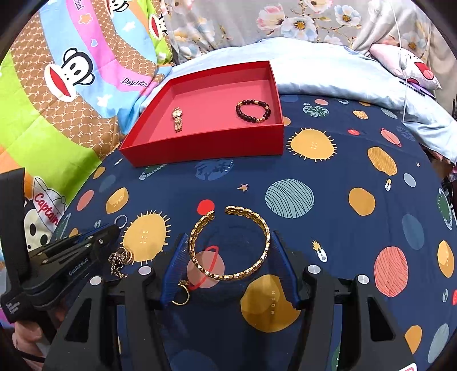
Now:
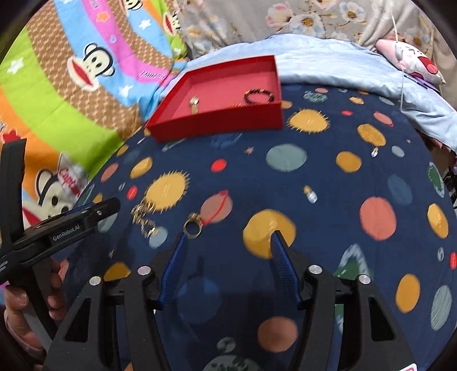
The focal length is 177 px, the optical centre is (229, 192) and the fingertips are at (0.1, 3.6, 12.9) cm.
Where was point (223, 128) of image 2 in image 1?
[212, 153]
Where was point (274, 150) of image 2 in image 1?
[274, 188]
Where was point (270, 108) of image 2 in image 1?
[270, 131]
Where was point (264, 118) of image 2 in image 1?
[262, 142]
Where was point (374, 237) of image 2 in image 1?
[387, 295]
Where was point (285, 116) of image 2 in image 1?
[285, 138]
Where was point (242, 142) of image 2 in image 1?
[234, 173]
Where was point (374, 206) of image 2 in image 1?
[389, 258]
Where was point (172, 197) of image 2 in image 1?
[152, 249]
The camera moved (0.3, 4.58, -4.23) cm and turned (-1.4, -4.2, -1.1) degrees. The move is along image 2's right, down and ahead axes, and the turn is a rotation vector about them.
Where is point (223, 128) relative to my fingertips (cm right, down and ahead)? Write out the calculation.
Match in image 1: (212, 153)
Lens distortion: too large to triangulate
Depth ~ 26.5 cm
Right of the camera ~ -0.9 cm
Down from the camera ~ -10.0 cm
Offset = (right, down, depth) - fingertips = (-0.9, -10.0, 26.5) - (0.1, 3.6, 12.9) = (-1.0, -13.6, 13.6) cm
Between the fingers? no
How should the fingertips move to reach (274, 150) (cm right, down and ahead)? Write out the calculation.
Match in image 1: (274, 188)
Lens distortion: small
Corrected for the turn = (274, 188) rotated by (1.4, 4.2, 1.1) degrees = (288, 185)
Parallax in y = 185 - 150 = 35 px
Pixels from centre = 185 - 192 = -7 px
Depth = (focal length * move down - pixels from centre * move ahead) / parallax = (177 * 4.58 - (-7) * (-4.23)) / 35 = (810.66 - 29.61) / 35 = 781.05 / 35 = 22.3 cm
Right of the camera ~ 5.9 cm
Down from the camera ~ -5.5 cm
Offset = (right, down, depth) - fingertips = (5.9, -5.5, 22.3) - (0.1, 3.6, 12.9) = (5.8, -9.1, 9.4) cm
Between the fingers? no
